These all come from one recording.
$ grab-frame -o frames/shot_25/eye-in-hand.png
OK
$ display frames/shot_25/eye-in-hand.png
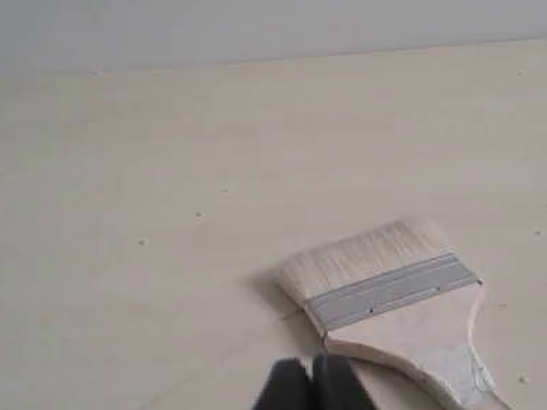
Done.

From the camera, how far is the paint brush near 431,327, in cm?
34.6 centimeters
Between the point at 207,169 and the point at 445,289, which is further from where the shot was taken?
the point at 207,169
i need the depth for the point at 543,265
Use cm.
39.3 centimeters
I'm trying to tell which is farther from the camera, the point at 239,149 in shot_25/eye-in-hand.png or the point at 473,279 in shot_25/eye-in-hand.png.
the point at 239,149 in shot_25/eye-in-hand.png
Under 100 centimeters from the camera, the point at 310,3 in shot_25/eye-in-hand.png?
yes
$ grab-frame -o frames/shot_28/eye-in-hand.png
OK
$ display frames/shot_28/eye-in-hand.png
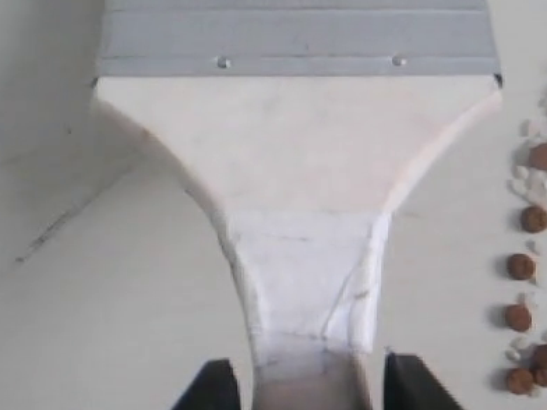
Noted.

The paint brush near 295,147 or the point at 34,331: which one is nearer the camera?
the paint brush near 295,147
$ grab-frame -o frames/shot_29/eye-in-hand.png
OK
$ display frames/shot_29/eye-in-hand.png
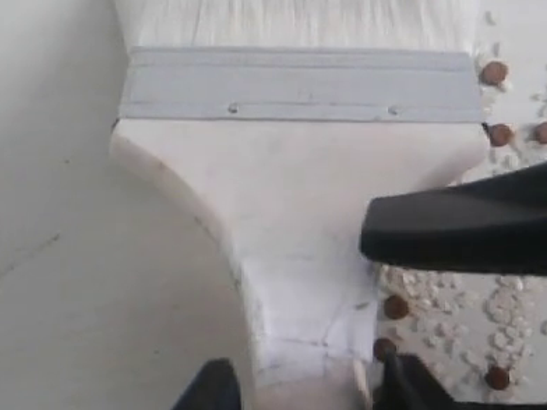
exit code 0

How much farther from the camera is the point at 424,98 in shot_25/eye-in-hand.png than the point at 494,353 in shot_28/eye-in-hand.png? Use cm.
37.8 centimeters
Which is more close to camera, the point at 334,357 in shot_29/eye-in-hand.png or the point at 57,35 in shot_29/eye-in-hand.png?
the point at 334,357 in shot_29/eye-in-hand.png
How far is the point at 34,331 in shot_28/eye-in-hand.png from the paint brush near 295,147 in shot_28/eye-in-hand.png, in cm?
14.3 centimeters
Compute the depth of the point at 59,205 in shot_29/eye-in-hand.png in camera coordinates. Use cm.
21.1 centimeters
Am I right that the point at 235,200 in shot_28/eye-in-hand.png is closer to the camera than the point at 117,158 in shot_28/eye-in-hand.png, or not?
yes
